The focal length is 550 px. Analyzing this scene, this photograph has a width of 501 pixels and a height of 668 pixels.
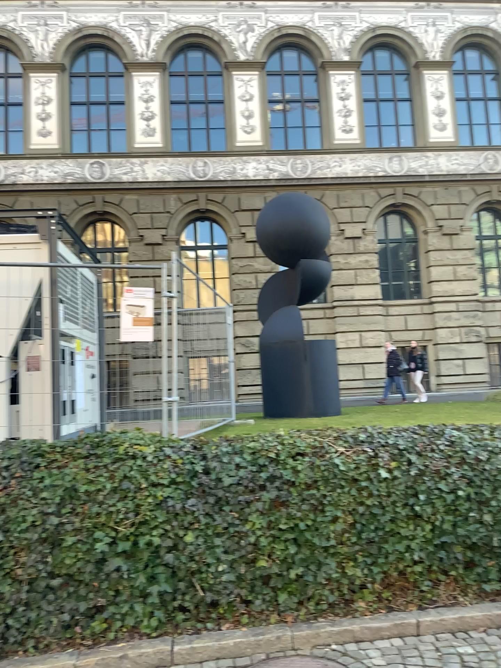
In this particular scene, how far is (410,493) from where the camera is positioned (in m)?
3.94

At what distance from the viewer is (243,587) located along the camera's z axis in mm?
3768

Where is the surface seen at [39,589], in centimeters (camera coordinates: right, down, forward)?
(-138, 172, 364)

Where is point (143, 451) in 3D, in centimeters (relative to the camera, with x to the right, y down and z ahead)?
(-76, 89, 398)

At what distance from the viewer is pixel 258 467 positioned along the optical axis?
3.94 metres

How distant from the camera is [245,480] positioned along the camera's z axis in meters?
3.88

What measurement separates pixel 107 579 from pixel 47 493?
701 mm

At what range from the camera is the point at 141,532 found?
147 inches

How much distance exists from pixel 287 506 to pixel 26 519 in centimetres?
175

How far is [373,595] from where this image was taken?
3.85 m

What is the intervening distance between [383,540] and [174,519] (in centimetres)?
146

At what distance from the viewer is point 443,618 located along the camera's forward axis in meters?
3.63

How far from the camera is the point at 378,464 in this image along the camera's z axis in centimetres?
397

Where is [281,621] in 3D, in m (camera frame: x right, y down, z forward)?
(0.21, 1.95, 3.68)

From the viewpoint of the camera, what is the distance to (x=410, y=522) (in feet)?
12.8
